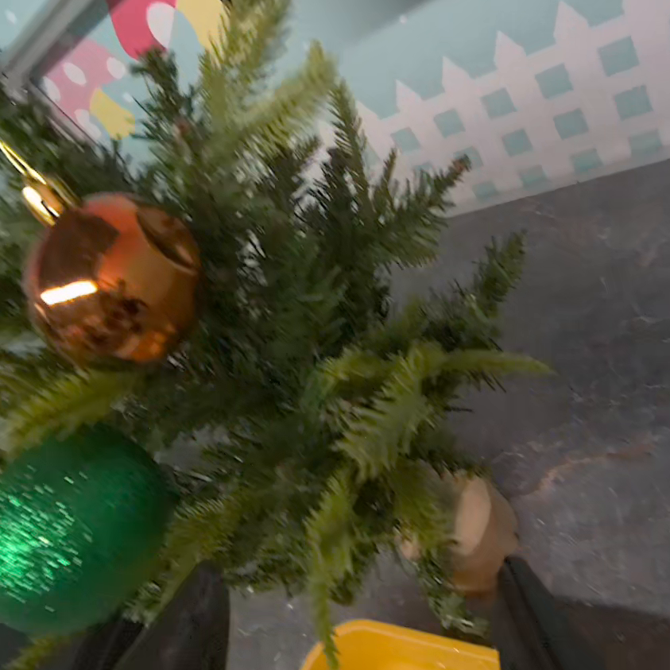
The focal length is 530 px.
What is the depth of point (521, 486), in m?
0.41
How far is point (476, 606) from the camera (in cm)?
37.4
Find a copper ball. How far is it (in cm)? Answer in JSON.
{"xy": [109, 283], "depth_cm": 14.2}
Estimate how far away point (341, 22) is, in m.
0.57
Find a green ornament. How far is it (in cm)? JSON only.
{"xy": [67, 521], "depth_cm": 15.2}
